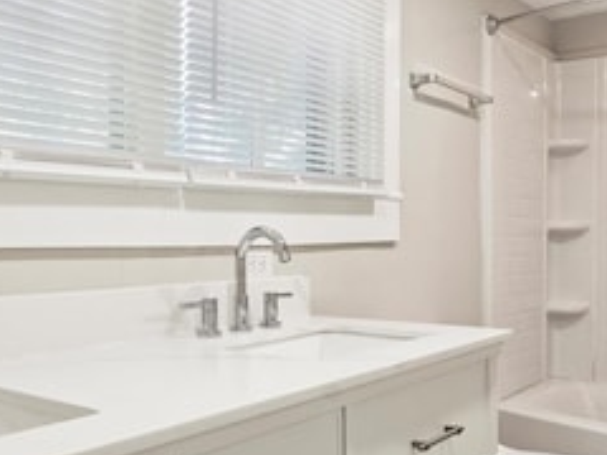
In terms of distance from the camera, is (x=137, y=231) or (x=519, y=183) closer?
(x=137, y=231)

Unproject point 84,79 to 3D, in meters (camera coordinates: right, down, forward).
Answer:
(-0.44, -0.30, 1.44)

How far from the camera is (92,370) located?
1201 mm

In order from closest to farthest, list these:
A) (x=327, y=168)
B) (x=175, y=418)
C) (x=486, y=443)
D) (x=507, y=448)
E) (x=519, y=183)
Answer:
(x=175, y=418) < (x=486, y=443) < (x=327, y=168) < (x=507, y=448) < (x=519, y=183)

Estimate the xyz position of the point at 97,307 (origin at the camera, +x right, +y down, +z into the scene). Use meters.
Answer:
(-0.42, 0.16, 1.45)

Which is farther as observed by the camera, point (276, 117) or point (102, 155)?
point (276, 117)

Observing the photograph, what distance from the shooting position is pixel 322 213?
2100 millimetres

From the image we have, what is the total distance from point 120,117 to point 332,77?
80 centimetres

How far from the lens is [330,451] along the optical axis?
3.72ft

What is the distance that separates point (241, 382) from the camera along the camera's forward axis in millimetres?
1082

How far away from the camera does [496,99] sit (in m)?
3.09

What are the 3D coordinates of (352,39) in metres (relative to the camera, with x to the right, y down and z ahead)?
(0.15, -0.57, 2.20)

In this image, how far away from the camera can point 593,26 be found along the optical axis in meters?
3.64

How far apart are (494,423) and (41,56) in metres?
1.27

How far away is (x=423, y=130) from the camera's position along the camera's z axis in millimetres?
2609

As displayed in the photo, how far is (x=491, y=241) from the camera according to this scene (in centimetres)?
304

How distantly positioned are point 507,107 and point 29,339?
96.8 inches

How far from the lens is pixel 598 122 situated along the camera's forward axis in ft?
11.8

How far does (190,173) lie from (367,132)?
789 mm

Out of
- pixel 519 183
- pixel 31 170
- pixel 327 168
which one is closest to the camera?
pixel 31 170

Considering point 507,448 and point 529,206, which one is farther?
point 529,206

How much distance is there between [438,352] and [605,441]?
1.62 meters

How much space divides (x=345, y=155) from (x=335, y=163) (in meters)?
0.06
